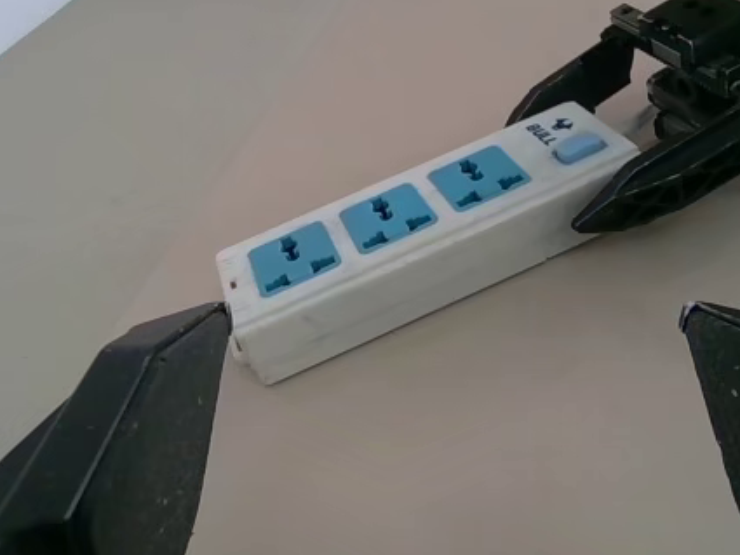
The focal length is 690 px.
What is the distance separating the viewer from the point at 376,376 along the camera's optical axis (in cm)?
26.8

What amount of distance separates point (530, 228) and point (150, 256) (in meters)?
0.209

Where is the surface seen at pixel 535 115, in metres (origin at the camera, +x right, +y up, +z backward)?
(0.074, 0.073, -0.304)

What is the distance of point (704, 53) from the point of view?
262 millimetres

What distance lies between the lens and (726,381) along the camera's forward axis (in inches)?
3.54

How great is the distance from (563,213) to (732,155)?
0.217ft

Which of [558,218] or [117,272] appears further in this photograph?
[117,272]

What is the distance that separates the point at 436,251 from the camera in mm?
261

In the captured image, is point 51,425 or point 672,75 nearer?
point 51,425

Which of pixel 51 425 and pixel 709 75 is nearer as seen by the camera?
pixel 51 425

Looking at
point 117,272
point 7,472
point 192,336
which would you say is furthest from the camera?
point 117,272

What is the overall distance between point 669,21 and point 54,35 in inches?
26.93

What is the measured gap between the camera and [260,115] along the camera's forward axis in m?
0.464

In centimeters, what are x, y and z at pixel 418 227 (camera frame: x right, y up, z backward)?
(1.9, 2.0, -27.1)

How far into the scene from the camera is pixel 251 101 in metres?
0.484

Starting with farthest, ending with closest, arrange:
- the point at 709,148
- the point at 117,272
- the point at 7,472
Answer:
the point at 117,272 > the point at 709,148 > the point at 7,472

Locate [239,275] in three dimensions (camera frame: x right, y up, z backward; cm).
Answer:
(-5.2, 0.1, -27.6)

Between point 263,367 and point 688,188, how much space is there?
179 millimetres

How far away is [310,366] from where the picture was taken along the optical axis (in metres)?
0.274

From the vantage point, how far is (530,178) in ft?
0.895

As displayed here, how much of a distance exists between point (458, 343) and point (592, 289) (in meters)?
0.058

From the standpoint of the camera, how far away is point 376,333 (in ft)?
0.899
